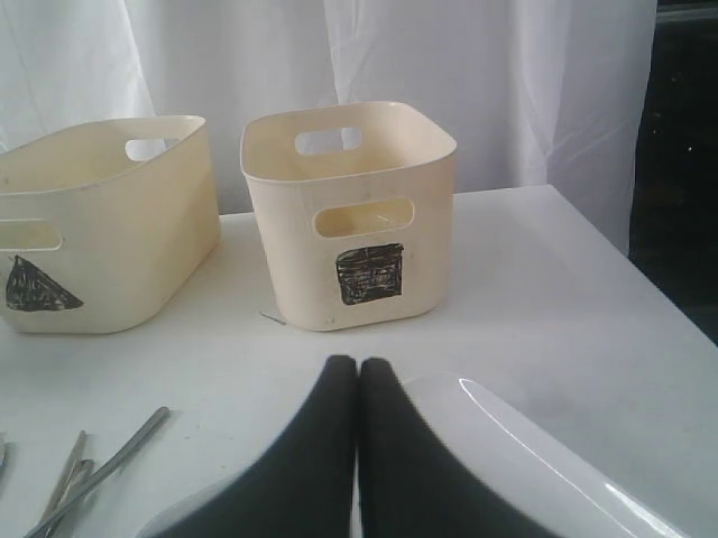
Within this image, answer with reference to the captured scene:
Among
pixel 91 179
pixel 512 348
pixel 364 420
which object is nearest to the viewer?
pixel 364 420

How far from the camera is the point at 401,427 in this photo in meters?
0.086

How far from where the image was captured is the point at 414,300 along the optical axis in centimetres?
48.1

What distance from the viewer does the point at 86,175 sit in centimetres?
65.0

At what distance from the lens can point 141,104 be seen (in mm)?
739

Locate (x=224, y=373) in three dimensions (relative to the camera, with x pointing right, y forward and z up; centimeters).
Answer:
(-10.7, 44.9, -10.4)

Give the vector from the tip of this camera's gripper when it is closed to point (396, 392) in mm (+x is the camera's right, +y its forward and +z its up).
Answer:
(7, -23, 6)

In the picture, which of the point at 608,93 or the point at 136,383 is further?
the point at 608,93

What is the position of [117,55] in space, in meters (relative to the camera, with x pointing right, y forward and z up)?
(-0.306, 0.712, 0.243)

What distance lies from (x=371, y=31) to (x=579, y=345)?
0.461 m

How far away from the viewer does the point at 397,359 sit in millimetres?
441

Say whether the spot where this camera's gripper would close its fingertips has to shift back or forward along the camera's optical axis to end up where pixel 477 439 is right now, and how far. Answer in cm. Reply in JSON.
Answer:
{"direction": "forward", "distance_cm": 23.5}

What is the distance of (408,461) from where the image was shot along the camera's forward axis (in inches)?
3.02

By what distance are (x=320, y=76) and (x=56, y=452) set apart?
1.704 feet

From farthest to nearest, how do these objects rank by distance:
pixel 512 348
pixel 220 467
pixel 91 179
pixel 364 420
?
pixel 91 179 → pixel 512 348 → pixel 220 467 → pixel 364 420

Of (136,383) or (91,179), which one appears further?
(91,179)

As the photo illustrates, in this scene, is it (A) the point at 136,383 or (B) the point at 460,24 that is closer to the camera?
(A) the point at 136,383

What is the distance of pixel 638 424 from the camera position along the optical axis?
1.168 ft

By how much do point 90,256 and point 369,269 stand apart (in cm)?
23.2

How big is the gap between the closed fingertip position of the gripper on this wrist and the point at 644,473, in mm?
280

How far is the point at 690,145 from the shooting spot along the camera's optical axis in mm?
1188

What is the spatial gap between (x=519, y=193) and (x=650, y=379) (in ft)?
1.212

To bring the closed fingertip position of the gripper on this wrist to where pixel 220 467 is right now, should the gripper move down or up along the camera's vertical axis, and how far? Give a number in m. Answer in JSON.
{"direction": "down", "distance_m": 0.112}

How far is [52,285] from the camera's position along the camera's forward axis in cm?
48.1

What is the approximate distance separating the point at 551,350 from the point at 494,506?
39.3cm

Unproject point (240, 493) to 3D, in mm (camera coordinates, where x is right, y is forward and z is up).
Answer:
(-15, 70, -31)

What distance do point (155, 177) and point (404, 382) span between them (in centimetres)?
28.5
